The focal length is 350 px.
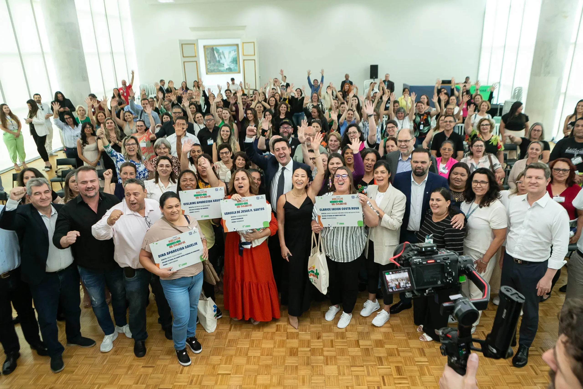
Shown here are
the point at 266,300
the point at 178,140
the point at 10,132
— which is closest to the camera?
the point at 266,300

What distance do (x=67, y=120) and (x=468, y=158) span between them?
7604mm

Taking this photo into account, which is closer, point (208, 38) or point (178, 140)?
point (178, 140)

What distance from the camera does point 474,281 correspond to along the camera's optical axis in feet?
6.09

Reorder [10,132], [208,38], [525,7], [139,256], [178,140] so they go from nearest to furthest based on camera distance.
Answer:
[139,256], [178,140], [10,132], [525,7], [208,38]

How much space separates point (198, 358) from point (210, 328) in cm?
37

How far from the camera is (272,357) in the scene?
3.36 metres

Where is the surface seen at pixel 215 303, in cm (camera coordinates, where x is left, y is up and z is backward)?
(91, -131, -421)

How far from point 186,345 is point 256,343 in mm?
701

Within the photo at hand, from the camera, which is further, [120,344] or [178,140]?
[178,140]

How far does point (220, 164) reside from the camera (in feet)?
15.2

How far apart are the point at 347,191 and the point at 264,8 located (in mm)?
15445

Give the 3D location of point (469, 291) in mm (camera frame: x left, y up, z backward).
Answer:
(-1738, -944, -3410)

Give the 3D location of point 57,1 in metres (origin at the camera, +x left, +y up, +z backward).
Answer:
(6.69, 5.50, -9.97)

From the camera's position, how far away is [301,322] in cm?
385

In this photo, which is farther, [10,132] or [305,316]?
[10,132]

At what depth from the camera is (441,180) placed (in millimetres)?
3488

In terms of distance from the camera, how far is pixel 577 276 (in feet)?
10.1

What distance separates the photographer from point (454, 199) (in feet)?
11.7

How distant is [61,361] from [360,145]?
426 centimetres

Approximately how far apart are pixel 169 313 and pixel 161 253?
109 centimetres

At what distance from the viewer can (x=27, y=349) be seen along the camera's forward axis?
351 cm

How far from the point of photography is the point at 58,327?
388cm
